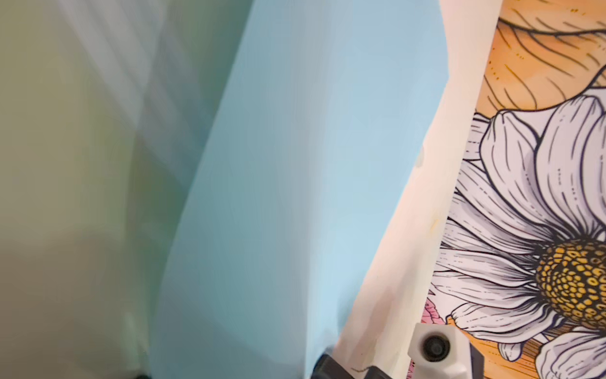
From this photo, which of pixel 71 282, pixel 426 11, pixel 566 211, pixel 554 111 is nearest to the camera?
pixel 71 282

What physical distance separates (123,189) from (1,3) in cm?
3.1

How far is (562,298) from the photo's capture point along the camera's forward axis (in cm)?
40.9

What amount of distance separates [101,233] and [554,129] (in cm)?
37.9

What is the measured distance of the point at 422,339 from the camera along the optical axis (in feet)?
0.953

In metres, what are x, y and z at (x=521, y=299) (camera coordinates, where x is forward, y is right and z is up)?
(0.435, 0.246, -0.122)

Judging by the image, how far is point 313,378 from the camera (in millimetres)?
91

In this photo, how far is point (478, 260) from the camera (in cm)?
44.2

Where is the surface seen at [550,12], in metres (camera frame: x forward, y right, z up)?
(0.300, 0.181, 0.123)

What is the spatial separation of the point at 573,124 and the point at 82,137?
38.0 centimetres

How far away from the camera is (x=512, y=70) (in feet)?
1.085

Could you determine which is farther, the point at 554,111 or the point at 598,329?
the point at 598,329

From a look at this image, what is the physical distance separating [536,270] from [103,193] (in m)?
0.459

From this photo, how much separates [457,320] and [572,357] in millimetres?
113

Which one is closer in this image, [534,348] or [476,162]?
[476,162]

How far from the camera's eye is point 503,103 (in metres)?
0.346

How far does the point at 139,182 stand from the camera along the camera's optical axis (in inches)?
2.33

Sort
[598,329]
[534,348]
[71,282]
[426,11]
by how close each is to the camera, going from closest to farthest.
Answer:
[71,282]
[426,11]
[598,329]
[534,348]

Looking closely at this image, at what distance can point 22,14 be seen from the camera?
38mm

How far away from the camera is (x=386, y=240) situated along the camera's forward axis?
23.9 centimetres

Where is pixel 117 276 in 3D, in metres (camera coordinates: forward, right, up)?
(0.061, -0.039, -0.017)

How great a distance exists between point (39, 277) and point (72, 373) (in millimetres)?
24

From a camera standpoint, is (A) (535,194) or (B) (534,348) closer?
(A) (535,194)
